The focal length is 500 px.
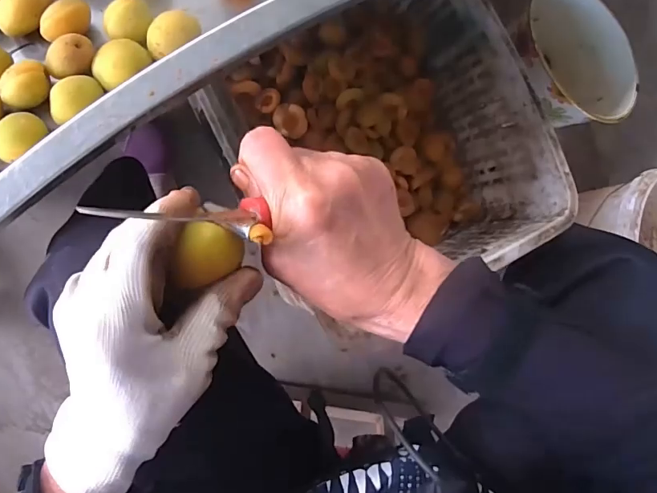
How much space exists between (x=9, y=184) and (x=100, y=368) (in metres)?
0.146

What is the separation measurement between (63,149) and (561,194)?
541 millimetres

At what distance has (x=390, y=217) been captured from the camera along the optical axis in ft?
0.855

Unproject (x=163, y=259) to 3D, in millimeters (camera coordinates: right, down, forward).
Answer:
(-73, 5, 212)

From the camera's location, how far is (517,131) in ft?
1.949

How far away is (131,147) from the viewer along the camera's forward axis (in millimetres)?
675

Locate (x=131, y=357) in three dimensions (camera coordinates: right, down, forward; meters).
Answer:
(-0.083, 0.046, 0.194)

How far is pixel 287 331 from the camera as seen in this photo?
742 millimetres

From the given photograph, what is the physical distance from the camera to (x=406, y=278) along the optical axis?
257mm

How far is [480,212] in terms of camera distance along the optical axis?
0.753 m

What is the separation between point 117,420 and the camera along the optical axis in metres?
0.204

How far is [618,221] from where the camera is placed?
0.644m

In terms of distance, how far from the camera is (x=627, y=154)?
32.75 inches

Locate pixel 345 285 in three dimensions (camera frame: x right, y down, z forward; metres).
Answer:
(0.009, 0.019, 0.244)

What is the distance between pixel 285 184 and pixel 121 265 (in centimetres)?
8.2
